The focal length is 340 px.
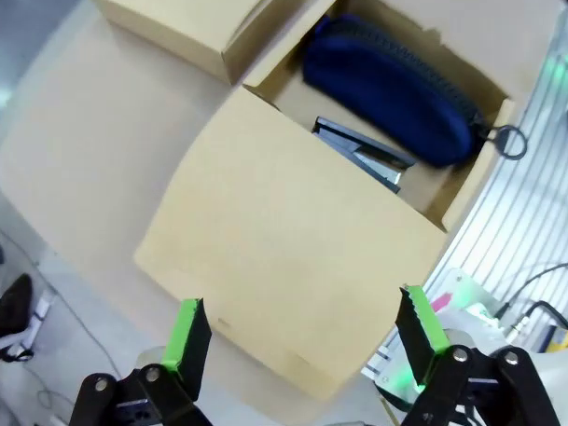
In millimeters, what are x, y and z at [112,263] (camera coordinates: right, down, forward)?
(-215, 63, 385)

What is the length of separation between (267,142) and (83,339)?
61.30 inches

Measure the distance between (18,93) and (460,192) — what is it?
6.942 feet

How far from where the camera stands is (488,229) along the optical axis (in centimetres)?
52.9

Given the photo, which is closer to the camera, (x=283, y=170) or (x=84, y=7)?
(x=283, y=170)

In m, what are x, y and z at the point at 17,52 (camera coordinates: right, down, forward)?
(-1.610, -0.973, 1.414)

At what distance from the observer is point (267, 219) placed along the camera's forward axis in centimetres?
29.8

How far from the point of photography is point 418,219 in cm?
29.8

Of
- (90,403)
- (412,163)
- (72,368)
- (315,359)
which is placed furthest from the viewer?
(72,368)

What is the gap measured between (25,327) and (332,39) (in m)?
1.823

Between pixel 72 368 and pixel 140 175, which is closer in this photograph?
pixel 140 175

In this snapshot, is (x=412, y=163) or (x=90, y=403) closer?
(x=90, y=403)

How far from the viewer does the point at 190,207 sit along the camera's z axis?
0.987 feet

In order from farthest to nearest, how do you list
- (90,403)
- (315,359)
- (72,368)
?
(72,368)
(315,359)
(90,403)

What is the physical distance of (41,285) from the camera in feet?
4.430

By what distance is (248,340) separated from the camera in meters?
0.298

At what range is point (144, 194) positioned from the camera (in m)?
0.387

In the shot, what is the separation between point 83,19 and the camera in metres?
1.437

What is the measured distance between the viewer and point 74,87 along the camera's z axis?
39.1 centimetres

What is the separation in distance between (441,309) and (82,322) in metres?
1.516

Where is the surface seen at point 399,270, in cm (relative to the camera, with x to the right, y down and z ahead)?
(10.6, 5.3, 29.6)

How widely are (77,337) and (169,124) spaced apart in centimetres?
146.2

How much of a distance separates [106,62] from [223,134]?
25.1 cm
